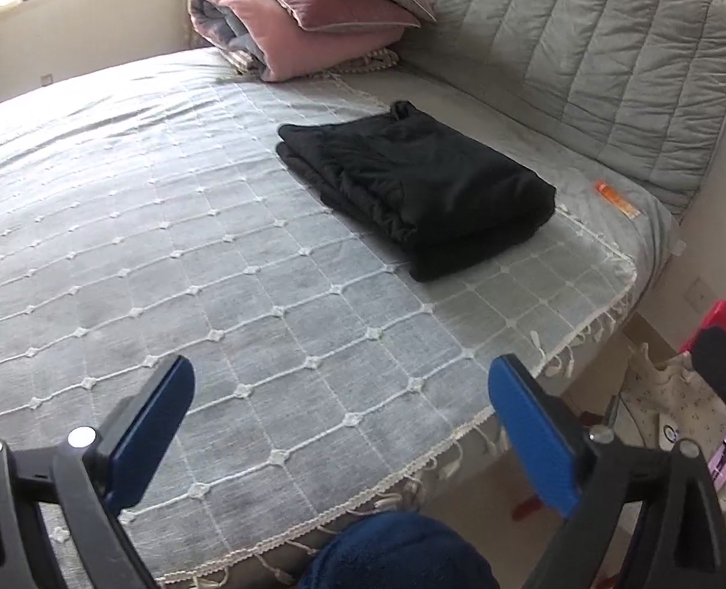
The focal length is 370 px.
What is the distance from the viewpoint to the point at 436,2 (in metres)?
0.93

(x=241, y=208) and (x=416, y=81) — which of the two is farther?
(x=416, y=81)

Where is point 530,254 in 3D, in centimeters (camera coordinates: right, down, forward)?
(23.0, -5.1, 46.9)

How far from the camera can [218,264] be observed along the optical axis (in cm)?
39.0

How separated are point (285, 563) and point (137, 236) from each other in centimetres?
40.1

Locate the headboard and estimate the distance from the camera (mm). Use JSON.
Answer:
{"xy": [563, 30], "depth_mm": 684}

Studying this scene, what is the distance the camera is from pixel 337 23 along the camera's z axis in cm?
75.6

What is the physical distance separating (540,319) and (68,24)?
2.62m

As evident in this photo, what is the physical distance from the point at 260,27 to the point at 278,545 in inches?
41.73

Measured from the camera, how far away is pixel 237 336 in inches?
12.99

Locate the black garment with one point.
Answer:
(414, 186)

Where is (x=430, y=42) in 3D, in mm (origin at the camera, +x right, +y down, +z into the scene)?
(241, -840, 1023)

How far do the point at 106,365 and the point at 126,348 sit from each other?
2.7 centimetres

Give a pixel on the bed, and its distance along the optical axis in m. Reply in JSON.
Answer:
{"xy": [54, 239], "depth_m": 0.372}

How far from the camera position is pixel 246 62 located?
86.4cm

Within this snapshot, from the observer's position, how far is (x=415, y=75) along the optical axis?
3.523 feet

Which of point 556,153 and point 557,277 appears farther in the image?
point 556,153

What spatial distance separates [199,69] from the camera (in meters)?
0.96

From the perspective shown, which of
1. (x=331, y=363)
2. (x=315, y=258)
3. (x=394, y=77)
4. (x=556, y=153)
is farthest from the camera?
(x=394, y=77)

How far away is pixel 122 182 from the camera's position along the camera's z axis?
0.48 meters
